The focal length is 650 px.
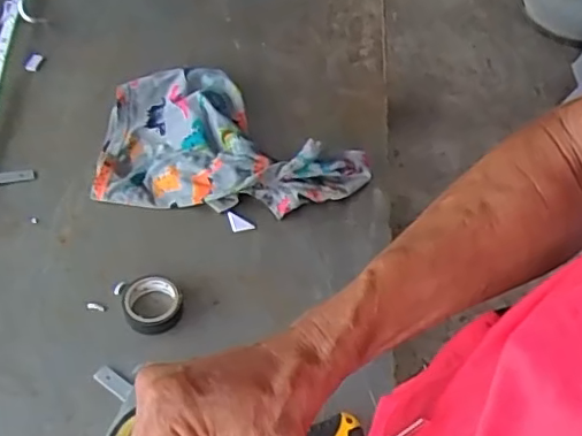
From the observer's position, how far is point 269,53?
0.859m

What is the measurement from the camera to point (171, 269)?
0.633 metres

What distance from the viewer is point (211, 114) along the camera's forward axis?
730mm

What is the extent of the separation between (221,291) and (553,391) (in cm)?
39.8

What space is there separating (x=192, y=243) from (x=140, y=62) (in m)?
0.298

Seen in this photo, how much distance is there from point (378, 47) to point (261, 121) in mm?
231

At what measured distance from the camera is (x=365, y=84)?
83.9 cm

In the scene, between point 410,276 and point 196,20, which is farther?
point 196,20

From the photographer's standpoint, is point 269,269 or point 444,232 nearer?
point 444,232

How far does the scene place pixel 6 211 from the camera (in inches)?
26.16

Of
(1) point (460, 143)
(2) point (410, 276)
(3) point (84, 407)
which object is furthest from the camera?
(1) point (460, 143)

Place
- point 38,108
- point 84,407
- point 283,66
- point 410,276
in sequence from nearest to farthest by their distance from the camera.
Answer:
point 410,276, point 84,407, point 38,108, point 283,66

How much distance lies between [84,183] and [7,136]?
0.414 ft

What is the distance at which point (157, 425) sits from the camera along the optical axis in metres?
0.292

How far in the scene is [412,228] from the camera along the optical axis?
0.380 metres

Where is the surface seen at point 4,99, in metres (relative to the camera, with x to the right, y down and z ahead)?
(-0.342, -0.141, 0.765)

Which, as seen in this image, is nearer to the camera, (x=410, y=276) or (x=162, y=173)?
(x=410, y=276)

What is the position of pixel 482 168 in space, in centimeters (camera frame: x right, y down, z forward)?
(11.7, -3.0, 39.8)

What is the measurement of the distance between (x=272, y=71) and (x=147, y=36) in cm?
16.8

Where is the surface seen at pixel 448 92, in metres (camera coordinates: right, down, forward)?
(0.492, -0.394, 2.047)

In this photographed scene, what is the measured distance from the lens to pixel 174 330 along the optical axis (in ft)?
1.927

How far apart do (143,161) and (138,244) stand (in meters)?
0.112

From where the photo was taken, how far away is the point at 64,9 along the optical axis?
0.866 metres
